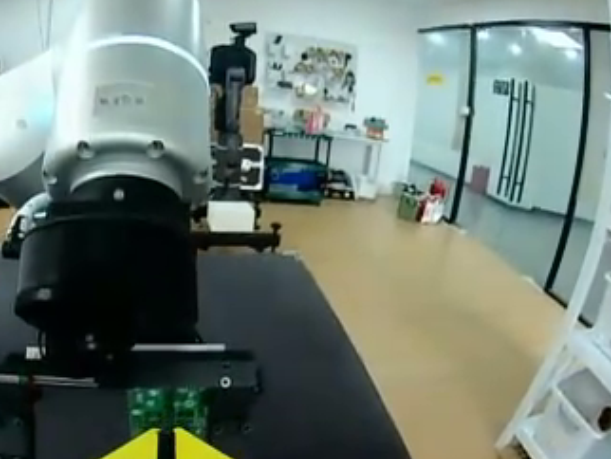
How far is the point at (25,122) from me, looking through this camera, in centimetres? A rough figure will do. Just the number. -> 22
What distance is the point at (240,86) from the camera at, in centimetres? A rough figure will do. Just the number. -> 232
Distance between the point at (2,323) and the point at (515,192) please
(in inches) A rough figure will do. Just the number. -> 163
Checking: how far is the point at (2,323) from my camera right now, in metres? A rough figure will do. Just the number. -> 0.46
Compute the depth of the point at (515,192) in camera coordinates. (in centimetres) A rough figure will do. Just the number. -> 363
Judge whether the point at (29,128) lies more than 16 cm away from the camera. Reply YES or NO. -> YES
